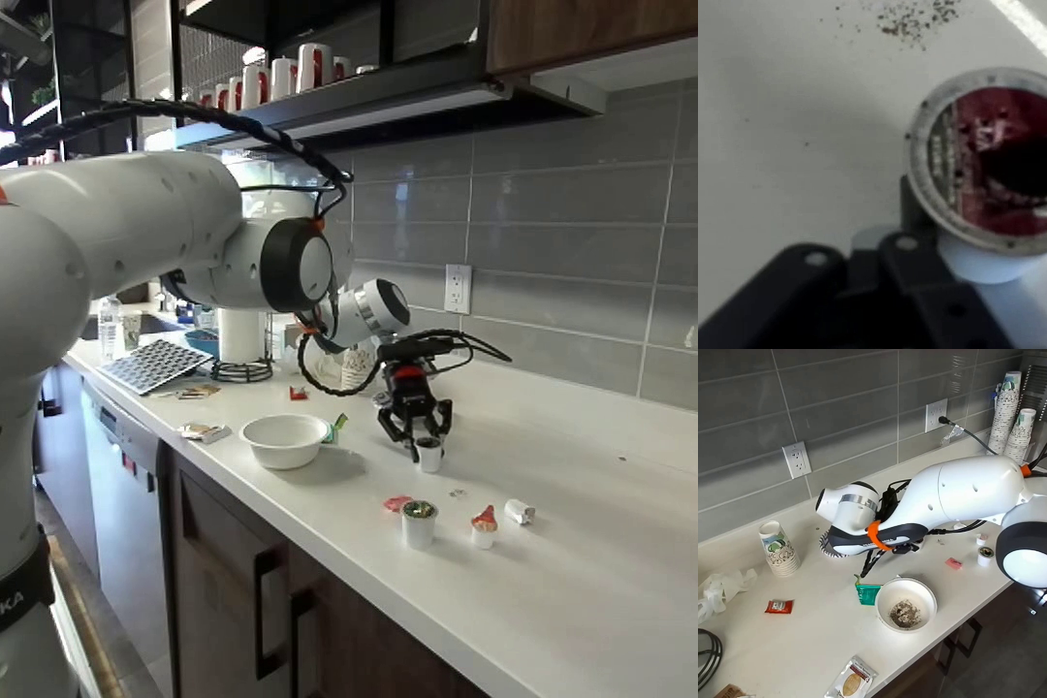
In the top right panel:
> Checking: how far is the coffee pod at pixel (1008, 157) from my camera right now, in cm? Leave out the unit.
14.7
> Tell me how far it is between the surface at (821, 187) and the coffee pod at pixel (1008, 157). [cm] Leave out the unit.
7.2
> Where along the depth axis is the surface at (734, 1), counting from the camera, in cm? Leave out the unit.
24.1
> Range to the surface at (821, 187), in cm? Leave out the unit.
19.8
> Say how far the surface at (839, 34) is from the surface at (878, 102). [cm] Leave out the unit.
3.5
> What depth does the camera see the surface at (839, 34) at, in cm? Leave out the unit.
22.8
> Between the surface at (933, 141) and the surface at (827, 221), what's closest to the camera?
surface at (933, 141)
